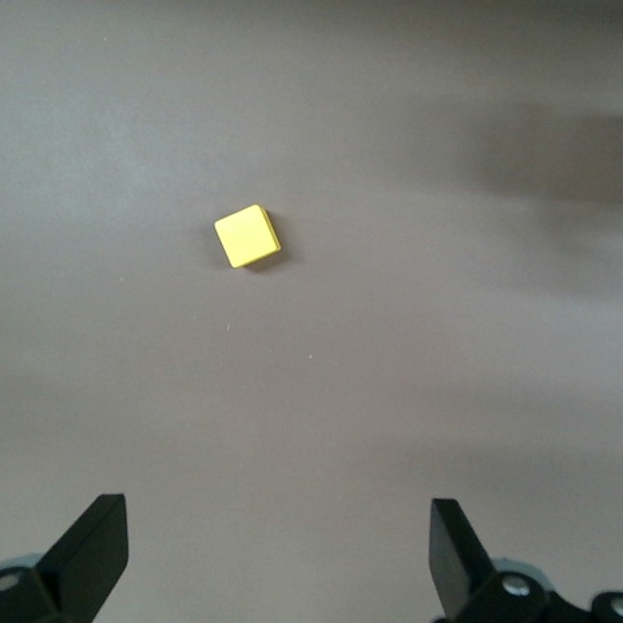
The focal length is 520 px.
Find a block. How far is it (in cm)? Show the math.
Position in the image: (249, 235)
Edges: (236, 211), (259, 261)
Apparent size = sqrt((259 - 236)**2 + (261 - 211)**2) = 55 px
Real size ~ 5.4 cm
Depth = focal length * real size / apparent size = 520 * 5.4 / 55 = 51.1 cm
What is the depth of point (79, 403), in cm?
59.7
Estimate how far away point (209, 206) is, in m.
0.563
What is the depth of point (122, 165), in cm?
55.9
